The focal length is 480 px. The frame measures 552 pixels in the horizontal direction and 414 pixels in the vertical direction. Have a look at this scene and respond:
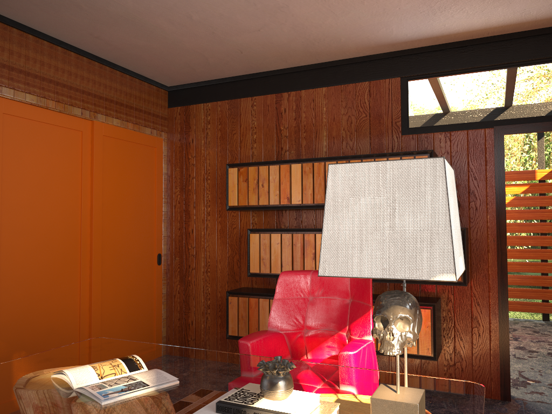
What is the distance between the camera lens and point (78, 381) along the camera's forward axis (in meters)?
1.74

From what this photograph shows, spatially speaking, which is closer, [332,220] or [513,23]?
[332,220]

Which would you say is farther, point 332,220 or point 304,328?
point 304,328

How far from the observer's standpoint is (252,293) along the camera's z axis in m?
3.84

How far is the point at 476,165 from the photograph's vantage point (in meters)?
3.46

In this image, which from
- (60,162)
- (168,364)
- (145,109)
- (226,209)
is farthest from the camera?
(145,109)

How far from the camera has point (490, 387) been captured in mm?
3367

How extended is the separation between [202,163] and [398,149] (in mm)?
1786

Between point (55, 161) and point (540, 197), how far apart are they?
5.66 m

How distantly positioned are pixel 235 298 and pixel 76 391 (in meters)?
2.23

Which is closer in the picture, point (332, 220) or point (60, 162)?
point (332, 220)

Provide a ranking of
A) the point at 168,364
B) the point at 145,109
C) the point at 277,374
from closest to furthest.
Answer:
1. the point at 277,374
2. the point at 168,364
3. the point at 145,109

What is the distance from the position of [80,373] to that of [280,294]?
124cm

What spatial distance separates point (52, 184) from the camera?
3463 mm

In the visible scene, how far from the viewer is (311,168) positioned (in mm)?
3650

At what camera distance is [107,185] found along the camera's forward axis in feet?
12.9

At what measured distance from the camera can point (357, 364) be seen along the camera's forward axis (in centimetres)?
215

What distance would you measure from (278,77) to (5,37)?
206cm

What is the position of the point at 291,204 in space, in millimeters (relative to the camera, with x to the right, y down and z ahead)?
(123, -23, 3709)

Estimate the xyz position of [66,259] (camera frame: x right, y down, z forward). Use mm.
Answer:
(-1561, 388, 3564)

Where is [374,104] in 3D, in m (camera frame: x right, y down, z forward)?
(0.78, -0.81, 3.79)

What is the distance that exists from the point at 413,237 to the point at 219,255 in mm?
3380

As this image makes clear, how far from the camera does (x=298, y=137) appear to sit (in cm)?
405
